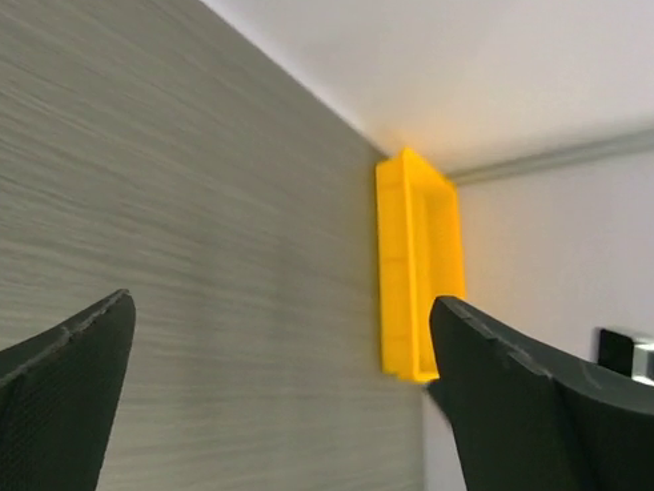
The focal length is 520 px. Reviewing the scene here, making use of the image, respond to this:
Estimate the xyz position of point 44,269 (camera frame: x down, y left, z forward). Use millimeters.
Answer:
(18, 211, 378)

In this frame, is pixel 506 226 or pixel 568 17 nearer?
pixel 568 17

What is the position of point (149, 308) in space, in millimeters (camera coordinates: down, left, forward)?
(55, 157, 455)

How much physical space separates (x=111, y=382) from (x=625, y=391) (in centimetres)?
10.9

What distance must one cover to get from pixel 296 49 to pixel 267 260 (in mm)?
287

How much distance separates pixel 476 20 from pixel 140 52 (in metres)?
0.405

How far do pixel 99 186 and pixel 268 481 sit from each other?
350mm

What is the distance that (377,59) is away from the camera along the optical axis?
71.0 cm

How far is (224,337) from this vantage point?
53.0 centimetres

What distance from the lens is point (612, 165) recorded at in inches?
36.19

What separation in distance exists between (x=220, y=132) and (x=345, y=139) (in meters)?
0.291

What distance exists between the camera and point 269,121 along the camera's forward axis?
65.1cm

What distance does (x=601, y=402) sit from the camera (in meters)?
0.073

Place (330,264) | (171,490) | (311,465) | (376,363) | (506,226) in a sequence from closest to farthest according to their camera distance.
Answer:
(171,490)
(311,465)
(330,264)
(376,363)
(506,226)

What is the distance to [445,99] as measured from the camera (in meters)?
0.812

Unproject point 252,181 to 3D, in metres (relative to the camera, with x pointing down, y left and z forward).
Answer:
(-0.074, 0.087, 0.604)

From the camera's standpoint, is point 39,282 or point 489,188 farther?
point 489,188

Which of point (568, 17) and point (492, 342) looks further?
point (568, 17)

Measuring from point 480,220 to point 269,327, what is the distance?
1.906 feet

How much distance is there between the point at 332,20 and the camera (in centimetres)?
63.4

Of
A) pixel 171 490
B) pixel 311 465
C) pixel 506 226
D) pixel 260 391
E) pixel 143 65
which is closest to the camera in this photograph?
pixel 171 490

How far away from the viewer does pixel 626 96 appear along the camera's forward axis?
0.820 m

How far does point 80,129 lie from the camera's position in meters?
0.420
